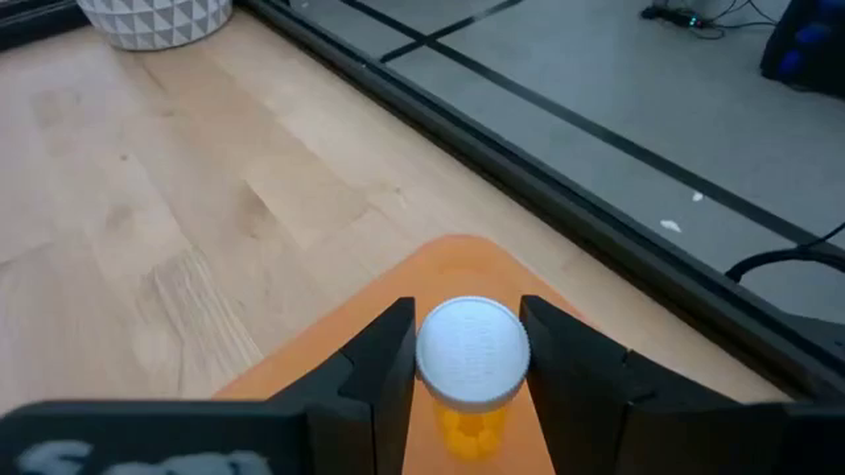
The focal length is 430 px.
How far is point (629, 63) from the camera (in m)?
1.832
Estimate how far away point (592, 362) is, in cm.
7.0
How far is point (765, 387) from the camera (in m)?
0.174
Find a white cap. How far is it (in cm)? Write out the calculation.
Position in the image: (473, 351)
Edge pixels: (473, 297), (473, 412)
Apparent size = 412 - 297 = 115 px
Real size: about 2.5 cm
Distance = focal length * real size / apparent size = 430 * 2.5 / 115 = 9.3 cm
